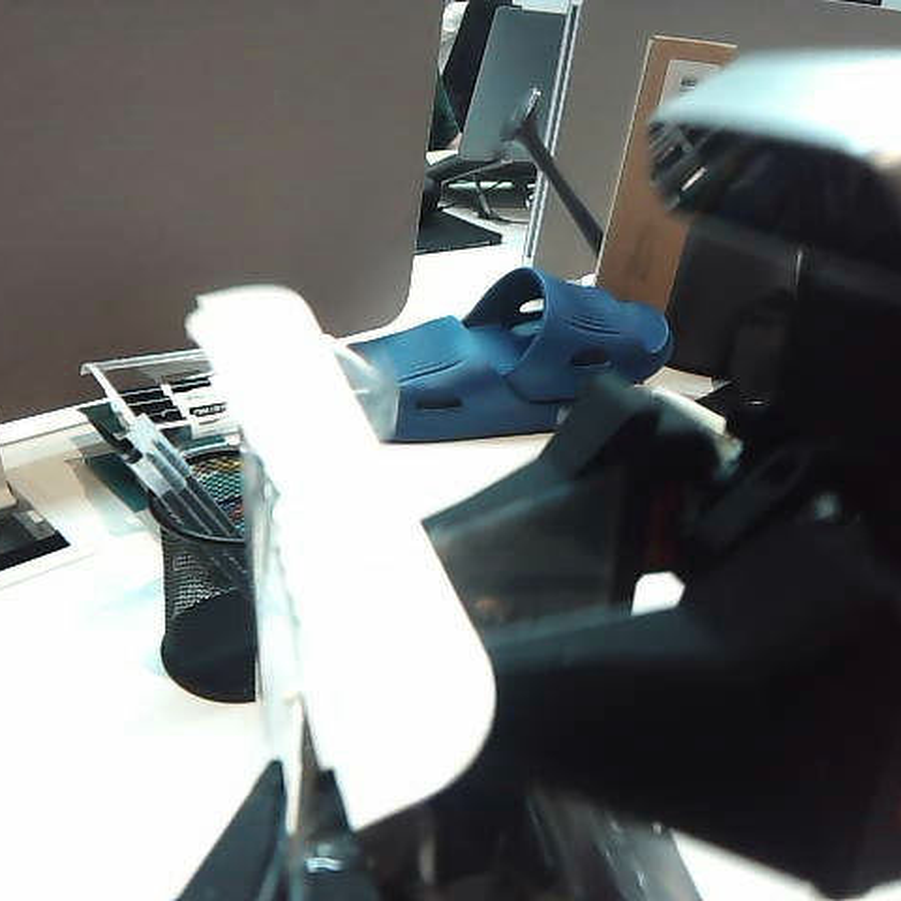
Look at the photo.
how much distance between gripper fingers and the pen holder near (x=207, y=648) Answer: 366 millimeters
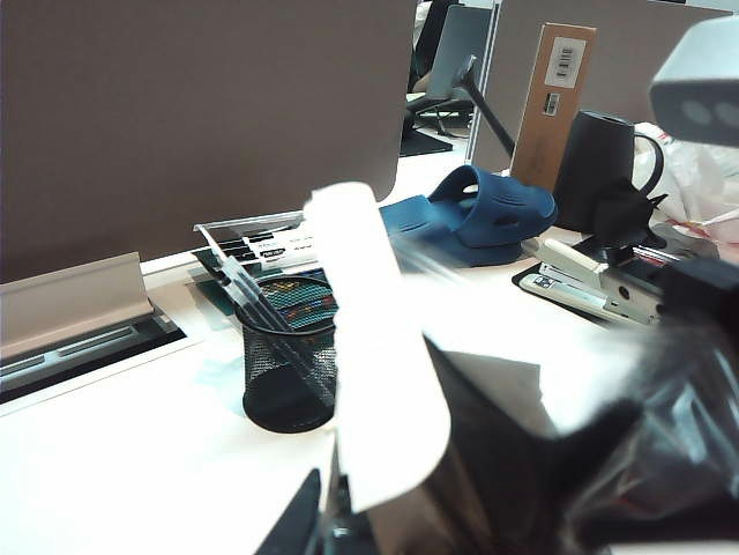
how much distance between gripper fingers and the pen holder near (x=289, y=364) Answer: 377 millimeters
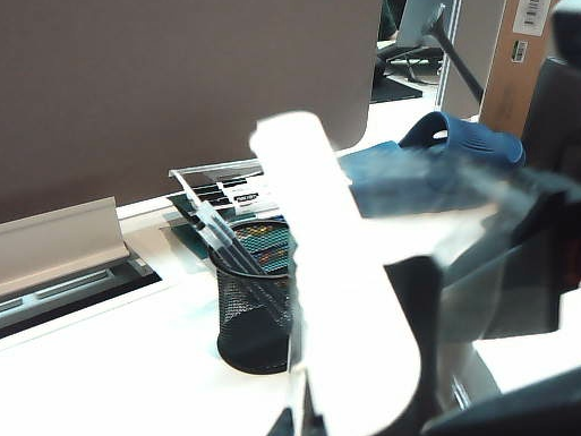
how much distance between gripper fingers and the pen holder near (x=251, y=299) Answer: 356 millimeters
